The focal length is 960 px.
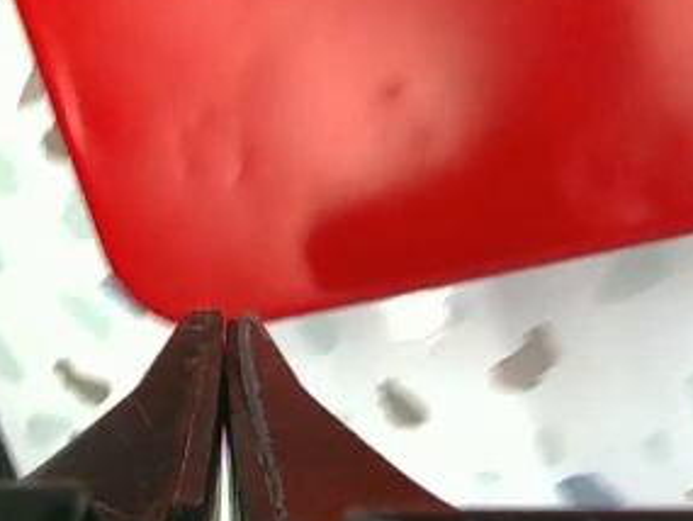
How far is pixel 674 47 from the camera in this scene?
159 millimetres

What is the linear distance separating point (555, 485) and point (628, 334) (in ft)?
0.153

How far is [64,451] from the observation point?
90 mm

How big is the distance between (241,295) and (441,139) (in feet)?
0.163

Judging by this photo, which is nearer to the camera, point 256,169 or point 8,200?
point 256,169

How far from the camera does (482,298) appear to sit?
0.252 m

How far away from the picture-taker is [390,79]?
169mm

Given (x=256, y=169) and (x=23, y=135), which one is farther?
(x=23, y=135)

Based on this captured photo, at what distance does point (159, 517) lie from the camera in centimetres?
7.3

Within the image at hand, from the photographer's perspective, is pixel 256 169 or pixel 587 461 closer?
pixel 256 169

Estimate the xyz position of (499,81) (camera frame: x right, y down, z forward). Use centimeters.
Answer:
(2.6, -3.1, 16.6)

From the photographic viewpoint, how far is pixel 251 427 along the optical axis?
0.098m

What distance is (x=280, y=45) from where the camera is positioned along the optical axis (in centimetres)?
17.1

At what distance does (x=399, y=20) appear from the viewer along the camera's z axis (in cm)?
16.6

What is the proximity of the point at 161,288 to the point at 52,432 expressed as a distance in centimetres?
12.7

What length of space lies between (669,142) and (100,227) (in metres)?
0.107

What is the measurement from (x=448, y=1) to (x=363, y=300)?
5.7 cm

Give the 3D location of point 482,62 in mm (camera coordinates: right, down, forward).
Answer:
(23, -34, 165)

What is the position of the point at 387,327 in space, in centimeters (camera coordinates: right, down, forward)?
(1.0, 1.8, 26.0)

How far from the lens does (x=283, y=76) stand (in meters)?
0.173
